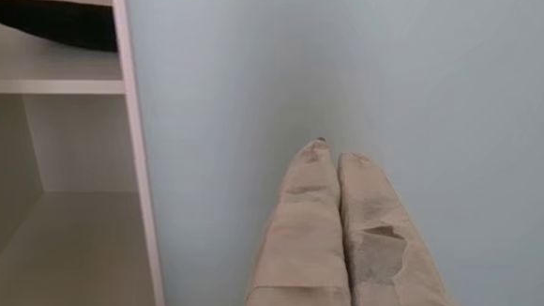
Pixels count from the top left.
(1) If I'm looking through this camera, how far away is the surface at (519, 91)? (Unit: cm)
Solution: 66.3
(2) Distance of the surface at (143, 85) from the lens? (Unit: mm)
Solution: 655
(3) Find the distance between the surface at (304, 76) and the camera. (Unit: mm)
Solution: 652
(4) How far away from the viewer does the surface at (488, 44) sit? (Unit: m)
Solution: 0.639
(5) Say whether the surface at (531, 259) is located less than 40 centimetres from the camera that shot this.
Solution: no
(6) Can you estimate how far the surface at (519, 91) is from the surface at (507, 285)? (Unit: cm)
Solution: 27.4
